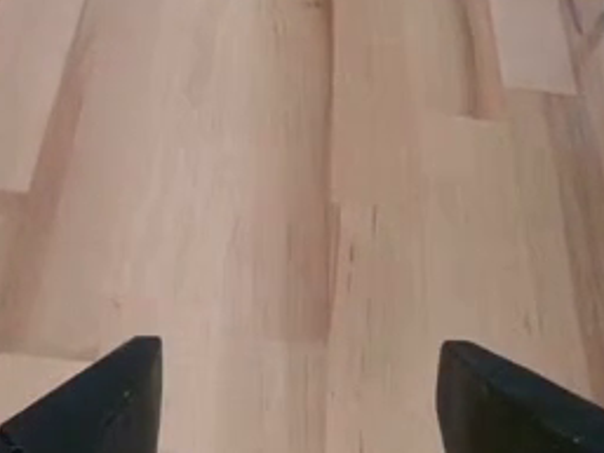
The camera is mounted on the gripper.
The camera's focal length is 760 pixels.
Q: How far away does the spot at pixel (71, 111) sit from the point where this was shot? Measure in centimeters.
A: about 36.9 centimeters
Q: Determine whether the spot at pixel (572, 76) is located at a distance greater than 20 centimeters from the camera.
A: yes
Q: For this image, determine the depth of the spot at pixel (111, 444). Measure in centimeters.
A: about 7.6 centimeters
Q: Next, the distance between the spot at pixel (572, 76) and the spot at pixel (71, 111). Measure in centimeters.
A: about 27.2 centimeters
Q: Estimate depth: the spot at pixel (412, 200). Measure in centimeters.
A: about 36.9 centimeters
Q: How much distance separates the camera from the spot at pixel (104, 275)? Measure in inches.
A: about 12.7 inches
